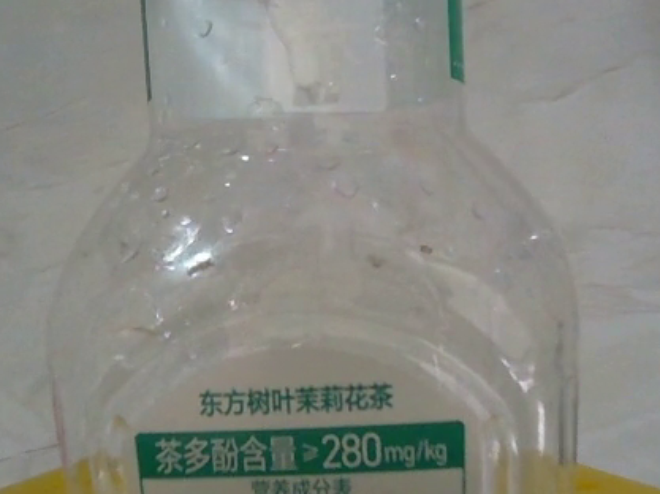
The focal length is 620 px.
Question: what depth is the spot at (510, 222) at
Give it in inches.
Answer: 10.2 inches

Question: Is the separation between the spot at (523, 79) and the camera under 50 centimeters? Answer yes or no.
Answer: Yes

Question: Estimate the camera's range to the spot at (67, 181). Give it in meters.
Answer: 0.216 meters

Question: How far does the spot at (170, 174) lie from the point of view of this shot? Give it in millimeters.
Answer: 226 millimeters

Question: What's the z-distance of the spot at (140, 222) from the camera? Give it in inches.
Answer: 8.7 inches

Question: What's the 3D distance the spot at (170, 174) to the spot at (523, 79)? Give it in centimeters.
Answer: 15.3 centimeters

